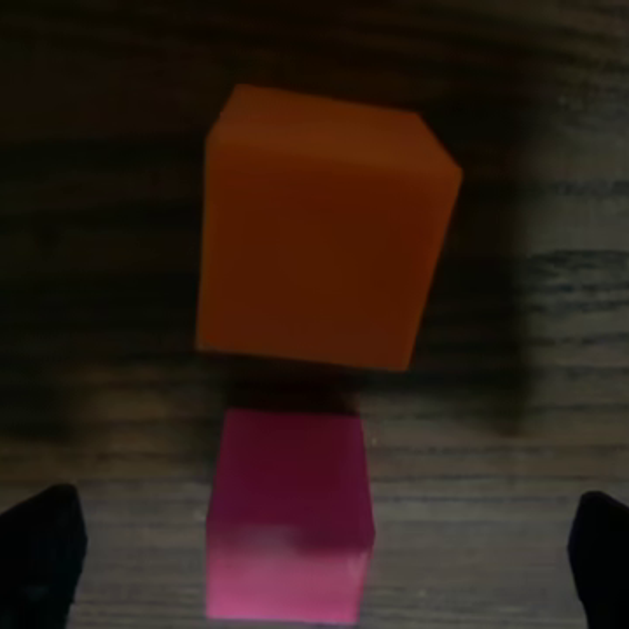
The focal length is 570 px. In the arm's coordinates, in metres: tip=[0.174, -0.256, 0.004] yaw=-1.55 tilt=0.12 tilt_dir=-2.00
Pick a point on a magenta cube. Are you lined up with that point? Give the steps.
Magenta cube: pixel (290, 523)
Going straight down, the gripper lands at: (321, 525)
Offset right in the picture: about -0.005 m
Offset up in the picture: about 0.011 m
Picture right, in the arm's axes = (cos(yaw), sin(yaw)) = (cos(-1.55), sin(-1.55)) = (0.021, -1.000)
Picture up, in the arm's axes = (-sin(yaw), cos(yaw)) = (1.000, 0.021)
Move = offset right * picture right + offset up * picture up = -0.005 * (0.021, -1.000) + 0.011 * (1.000, 0.021) = (0.011, 0.005) m
Goal = tip + move = (0.174, -0.256) + (0.011, 0.005) = (0.185, -0.251) m
Length of the move = sqrt(0.011^2 + 0.005^2) = 0.012 m
Lined up (within 0.02 m)? 0.012 < 0.02, so yes
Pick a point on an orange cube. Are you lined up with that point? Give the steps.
Orange cube: pixel (334, 175)
Going straight down, the gripper lands at: (321, 525)
Offset right in the picture: about 0.001 m
Offset up in the picture: about 0.064 m
Picture right, in the arm's axes = (cos(yaw), sin(yaw)) = (cos(-1.55), sin(-1.55)) = (0.021, -1.000)
Picture up, in the arm's axes = (-sin(yaw), cos(yaw)) = (1.000, 0.021)
Move = offset right * picture right + offset up * picture up = 0.001 * (0.021, -1.000) + 0.064 * (1.000, 0.021) = (0.064, 0.000) m
Goal = tip + move = (0.174, -0.256) + (0.064, 0.000) = (0.238, -0.256) m
Length of the move = sqrt(0.064^2 + 0.000^2) = 0.064 m
Lined up (within 0.02 m)? 0.064 >= 0.02, so no
